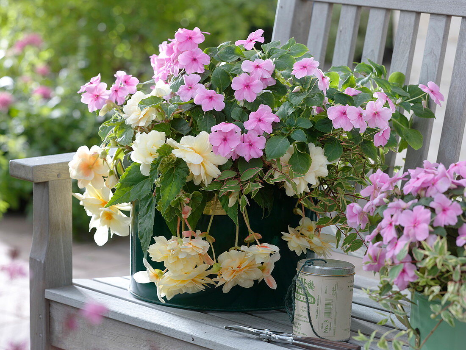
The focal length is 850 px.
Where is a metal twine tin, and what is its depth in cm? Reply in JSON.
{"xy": [324, 298], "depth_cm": 131.8}
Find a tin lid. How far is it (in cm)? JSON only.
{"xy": [327, 267], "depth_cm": 132.1}
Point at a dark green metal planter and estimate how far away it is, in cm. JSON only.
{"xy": [222, 245], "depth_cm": 140.6}
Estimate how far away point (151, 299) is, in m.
1.484
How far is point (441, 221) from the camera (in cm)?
116.1
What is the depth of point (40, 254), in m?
1.557
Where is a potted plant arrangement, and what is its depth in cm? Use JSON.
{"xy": [234, 164], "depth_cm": 138.4}
